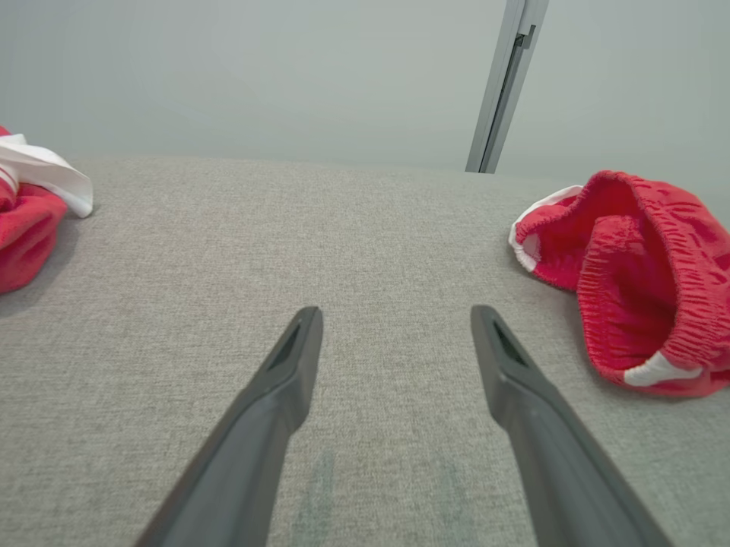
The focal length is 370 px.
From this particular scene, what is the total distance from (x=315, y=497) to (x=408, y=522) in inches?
1.36

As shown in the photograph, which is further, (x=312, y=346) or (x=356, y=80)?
(x=356, y=80)

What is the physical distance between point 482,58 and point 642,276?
1.655ft

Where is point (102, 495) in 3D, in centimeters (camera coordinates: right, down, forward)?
(-9.0, 7.7, 13.6)

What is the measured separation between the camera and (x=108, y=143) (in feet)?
2.006

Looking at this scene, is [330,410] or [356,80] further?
[356,80]

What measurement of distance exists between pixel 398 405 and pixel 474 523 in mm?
53

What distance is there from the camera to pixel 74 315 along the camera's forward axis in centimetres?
19.4

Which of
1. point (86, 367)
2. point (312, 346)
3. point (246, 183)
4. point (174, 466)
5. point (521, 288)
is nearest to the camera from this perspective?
point (312, 346)

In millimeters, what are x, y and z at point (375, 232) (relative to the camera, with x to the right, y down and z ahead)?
(7, -30, 270)

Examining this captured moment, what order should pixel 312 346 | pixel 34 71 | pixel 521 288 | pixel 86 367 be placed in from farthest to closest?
pixel 34 71 > pixel 521 288 > pixel 86 367 > pixel 312 346

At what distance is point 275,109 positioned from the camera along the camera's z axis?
1.946ft

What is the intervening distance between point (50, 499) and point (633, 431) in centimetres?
23.3

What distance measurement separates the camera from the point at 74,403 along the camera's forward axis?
0.527 feet

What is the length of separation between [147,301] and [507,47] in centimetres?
60.1

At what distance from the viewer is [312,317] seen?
100mm

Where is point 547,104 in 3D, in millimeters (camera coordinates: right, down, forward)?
(314, -294, 612)

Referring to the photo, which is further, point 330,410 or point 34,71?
point 34,71

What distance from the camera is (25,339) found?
18.2cm

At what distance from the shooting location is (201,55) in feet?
1.771

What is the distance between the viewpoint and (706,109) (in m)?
0.615

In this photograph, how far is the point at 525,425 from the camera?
0.069m

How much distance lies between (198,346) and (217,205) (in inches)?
5.39
